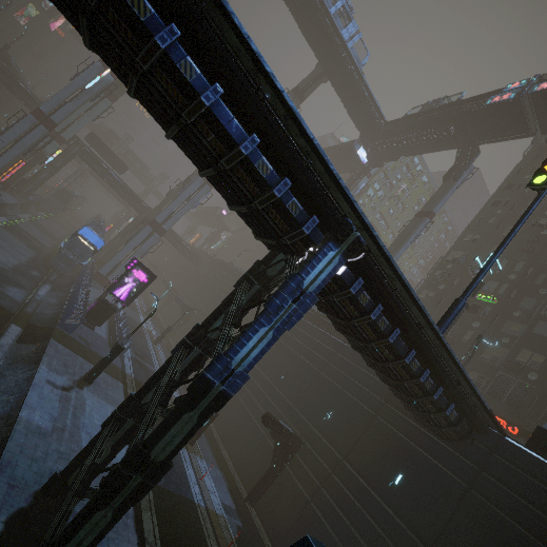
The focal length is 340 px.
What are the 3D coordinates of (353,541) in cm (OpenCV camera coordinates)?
(387, 1286, 1591)

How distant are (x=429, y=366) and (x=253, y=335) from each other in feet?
25.8

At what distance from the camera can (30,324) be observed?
21570 millimetres

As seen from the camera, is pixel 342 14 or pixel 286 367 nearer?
pixel 286 367

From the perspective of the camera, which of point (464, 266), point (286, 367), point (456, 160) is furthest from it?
point (456, 160)

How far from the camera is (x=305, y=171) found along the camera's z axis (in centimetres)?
892

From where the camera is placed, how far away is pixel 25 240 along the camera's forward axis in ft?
124

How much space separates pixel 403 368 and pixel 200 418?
7.88 meters

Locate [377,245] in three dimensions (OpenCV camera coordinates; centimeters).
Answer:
(318, -86, 1011)

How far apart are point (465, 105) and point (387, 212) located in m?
36.9

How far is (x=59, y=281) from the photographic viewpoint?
33.6 meters

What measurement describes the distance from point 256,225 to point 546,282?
108 feet

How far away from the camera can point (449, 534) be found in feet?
45.8

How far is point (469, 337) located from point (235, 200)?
2875cm

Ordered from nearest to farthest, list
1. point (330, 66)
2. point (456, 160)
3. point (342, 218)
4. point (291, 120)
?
point (291, 120) → point (342, 218) → point (456, 160) → point (330, 66)

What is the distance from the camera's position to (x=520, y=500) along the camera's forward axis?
13.1 m

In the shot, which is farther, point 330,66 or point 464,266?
point 330,66

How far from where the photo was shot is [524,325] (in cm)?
2920

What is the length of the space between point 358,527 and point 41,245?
43.6 m

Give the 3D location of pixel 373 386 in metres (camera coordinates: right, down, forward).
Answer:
(6.42, 7.19, 21.18)

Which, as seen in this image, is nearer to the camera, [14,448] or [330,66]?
[14,448]

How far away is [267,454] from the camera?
74.9ft

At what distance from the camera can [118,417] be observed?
1073 cm
